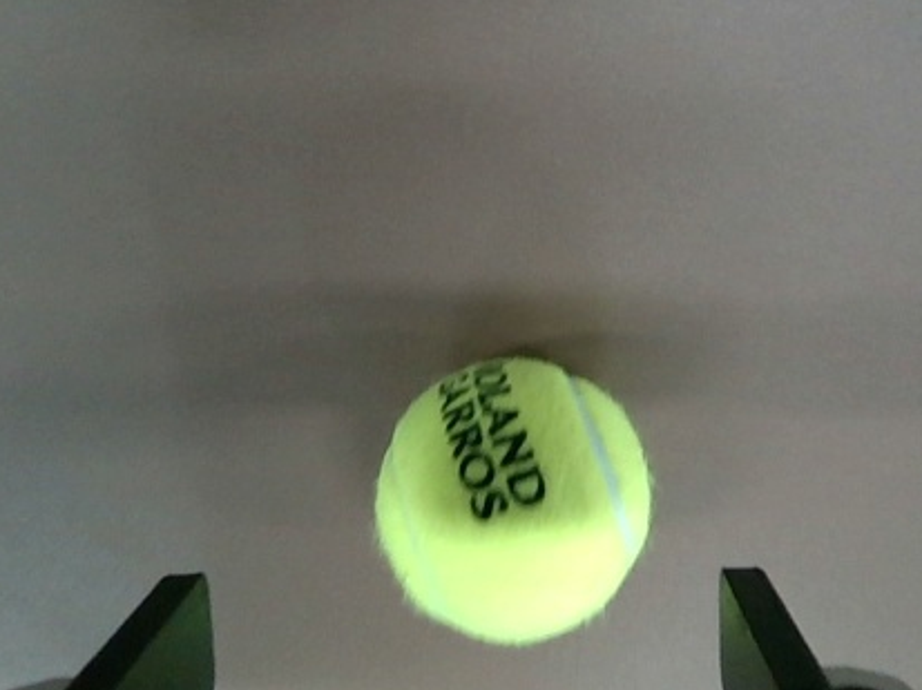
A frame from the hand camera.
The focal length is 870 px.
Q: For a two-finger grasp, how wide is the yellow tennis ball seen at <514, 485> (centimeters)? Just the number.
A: 6.2
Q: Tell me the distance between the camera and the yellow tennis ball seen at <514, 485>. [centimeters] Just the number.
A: 18.6
